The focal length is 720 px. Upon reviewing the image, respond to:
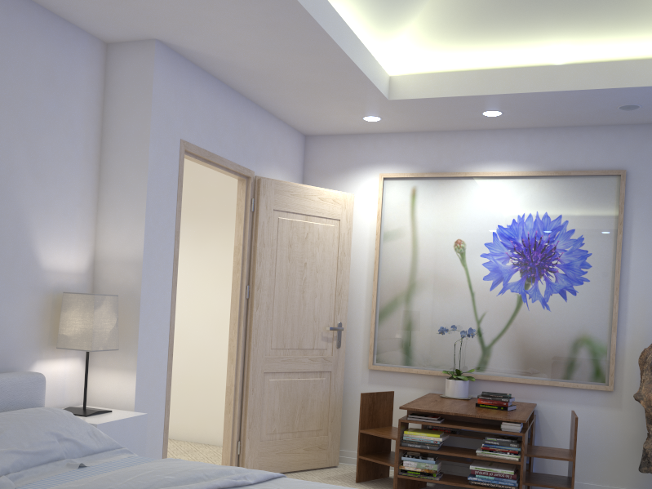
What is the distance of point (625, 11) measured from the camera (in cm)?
410

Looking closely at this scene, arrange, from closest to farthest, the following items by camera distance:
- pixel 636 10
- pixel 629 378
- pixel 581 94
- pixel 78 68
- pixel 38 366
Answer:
pixel 38 366
pixel 78 68
pixel 636 10
pixel 581 94
pixel 629 378

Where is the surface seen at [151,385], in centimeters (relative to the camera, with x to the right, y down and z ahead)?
(-93, 75, 375)

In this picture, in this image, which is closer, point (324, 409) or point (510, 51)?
point (510, 51)

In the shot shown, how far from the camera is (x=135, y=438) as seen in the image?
3424 mm

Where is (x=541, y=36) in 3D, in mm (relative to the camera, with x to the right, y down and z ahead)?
(1241, -1194, 4339)

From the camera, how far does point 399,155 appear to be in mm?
5461

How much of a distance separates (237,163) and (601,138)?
244cm

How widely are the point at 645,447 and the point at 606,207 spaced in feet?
5.16

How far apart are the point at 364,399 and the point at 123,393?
181cm

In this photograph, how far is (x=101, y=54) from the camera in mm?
3825

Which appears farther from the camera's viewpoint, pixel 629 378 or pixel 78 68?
pixel 629 378

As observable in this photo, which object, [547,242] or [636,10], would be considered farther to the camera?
[547,242]

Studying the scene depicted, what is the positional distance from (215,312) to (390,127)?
2.02m

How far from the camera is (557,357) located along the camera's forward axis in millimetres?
4927

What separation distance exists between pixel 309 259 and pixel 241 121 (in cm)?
107

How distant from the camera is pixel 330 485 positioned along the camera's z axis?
268 centimetres

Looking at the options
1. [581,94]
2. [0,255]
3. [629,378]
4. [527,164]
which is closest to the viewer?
[0,255]

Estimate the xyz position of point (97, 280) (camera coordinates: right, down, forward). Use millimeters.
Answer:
(-1201, 188, 3753)

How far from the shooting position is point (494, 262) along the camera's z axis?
5.14 m

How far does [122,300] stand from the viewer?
369cm

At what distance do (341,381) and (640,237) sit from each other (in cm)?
225

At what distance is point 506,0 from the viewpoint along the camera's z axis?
13.8 ft
